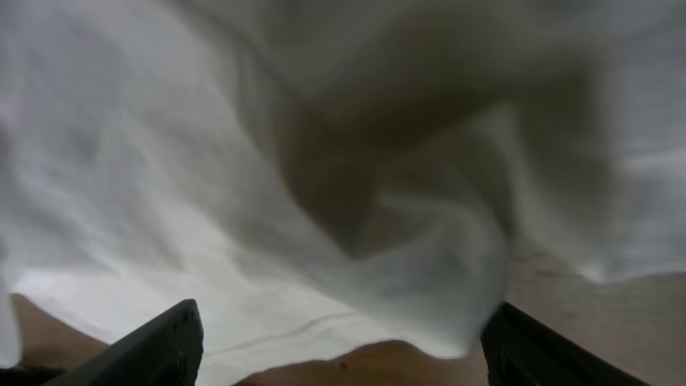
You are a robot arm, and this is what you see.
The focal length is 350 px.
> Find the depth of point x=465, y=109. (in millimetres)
Approx. 62 mm.
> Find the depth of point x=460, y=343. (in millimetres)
Approx. 101 mm.
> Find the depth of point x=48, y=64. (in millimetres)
Approx. 68 mm.
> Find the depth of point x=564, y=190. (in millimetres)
Approx. 68 mm.
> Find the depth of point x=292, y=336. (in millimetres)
Approx. 120 mm.
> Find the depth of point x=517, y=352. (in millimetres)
Approx. 77 mm.
